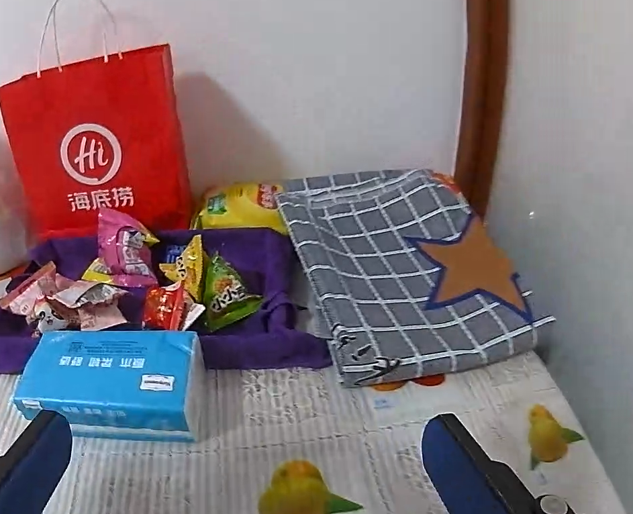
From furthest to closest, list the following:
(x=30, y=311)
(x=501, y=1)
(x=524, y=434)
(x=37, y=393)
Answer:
(x=501, y=1) → (x=30, y=311) → (x=524, y=434) → (x=37, y=393)

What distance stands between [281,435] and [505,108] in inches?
23.32

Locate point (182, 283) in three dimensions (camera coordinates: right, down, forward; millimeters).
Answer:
(-132, 25, 391)

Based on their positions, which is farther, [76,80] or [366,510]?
[76,80]

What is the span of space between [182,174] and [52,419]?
1.547ft

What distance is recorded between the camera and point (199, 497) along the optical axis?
10.49 inches

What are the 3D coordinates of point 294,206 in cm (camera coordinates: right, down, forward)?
(-2.8, -6.6, 53.6)

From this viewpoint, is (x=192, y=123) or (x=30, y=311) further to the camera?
(x=192, y=123)

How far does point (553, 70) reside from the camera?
46.9 cm

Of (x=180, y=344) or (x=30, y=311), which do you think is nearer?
(x=180, y=344)

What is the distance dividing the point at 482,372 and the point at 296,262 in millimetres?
265

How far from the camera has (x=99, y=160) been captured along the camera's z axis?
46.2 centimetres

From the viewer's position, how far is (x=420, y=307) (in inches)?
17.47

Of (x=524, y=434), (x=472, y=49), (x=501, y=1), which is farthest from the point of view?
(x=472, y=49)

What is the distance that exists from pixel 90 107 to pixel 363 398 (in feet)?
1.467

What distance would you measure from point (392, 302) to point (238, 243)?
0.706ft

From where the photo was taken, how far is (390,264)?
500 mm

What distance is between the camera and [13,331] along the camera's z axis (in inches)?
14.74

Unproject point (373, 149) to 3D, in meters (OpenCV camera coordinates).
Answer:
(0.098, -0.179, 0.674)

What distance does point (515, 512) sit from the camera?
6.6cm

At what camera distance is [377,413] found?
1.140ft

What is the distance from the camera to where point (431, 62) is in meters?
0.611

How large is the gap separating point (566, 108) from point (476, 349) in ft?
1.155
